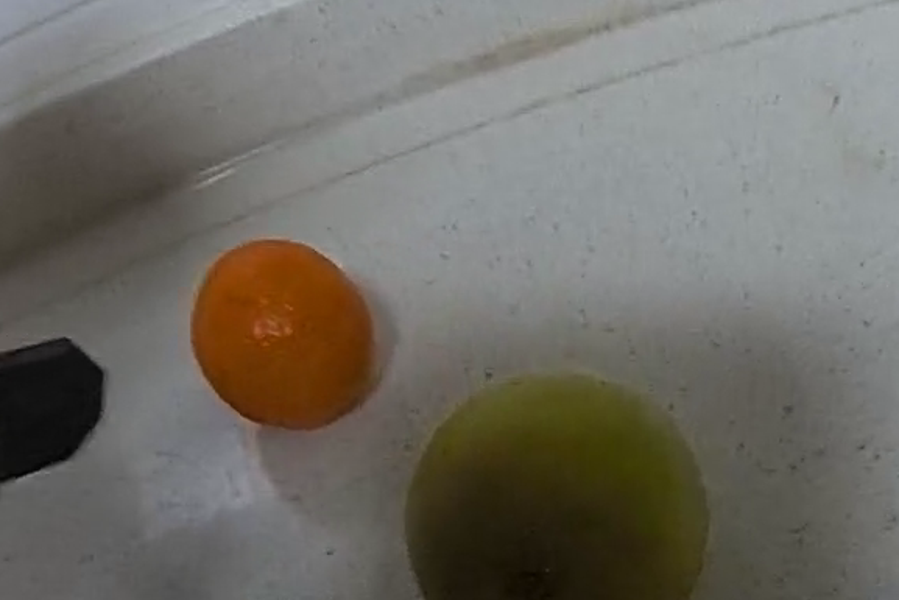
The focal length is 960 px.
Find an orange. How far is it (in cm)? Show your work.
Position in the image: (282, 326)
Edges: (282, 240), (282, 426)
Size in the image = 426 − 240 = 186 px
Actual size ≈ 3.8 cm
Distance = focal length × actual size ÷ size in the image = 960 × 3.8 ÷ 186 = 19.6 cm
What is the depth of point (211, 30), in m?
0.25
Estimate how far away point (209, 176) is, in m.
0.27
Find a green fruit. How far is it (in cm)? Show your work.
Position in the image: (560, 516)
Edges: (405, 523), (708, 523)
Size in the image = 708 − 405 = 303 px
Actual size ≈ 4.6 cm
Distance = focal length × actual size ÷ size in the image = 960 × 4.6 ÷ 303 = 14.6 cm
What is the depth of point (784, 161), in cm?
24.6
